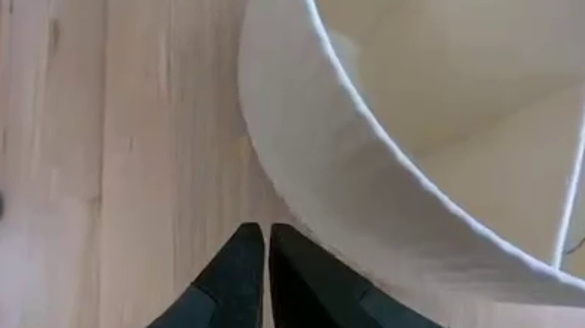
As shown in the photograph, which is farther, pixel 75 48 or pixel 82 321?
pixel 75 48

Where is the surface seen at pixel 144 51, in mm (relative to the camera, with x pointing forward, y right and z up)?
(330, -104, 79)

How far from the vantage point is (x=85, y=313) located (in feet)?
0.92

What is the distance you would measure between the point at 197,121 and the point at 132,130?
0.147 feet

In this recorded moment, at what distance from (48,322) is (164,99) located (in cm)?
16.0

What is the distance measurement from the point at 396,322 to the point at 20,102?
0.31m

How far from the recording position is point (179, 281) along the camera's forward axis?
0.30 metres

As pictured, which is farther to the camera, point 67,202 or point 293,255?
point 67,202

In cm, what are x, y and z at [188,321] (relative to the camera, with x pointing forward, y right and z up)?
(6.2, -1.4, -2.1)

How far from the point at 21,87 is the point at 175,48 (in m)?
0.11

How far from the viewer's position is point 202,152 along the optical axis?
1.064 ft

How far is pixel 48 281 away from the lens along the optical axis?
0.28 meters

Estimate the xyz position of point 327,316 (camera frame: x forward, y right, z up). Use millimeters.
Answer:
(67, 5, -21)

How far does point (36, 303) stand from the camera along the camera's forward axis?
0.899ft

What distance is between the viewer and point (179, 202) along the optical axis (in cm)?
31.2

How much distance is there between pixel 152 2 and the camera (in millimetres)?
341

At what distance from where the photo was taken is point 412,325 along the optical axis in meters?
0.07

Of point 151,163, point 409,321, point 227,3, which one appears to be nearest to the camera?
point 409,321

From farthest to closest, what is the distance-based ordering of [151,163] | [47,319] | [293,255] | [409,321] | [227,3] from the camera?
1. [227,3]
2. [151,163]
3. [47,319]
4. [293,255]
5. [409,321]

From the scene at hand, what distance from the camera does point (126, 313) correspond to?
0.942 feet

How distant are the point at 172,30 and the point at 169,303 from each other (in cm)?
18.8

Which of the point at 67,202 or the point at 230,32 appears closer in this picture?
the point at 67,202
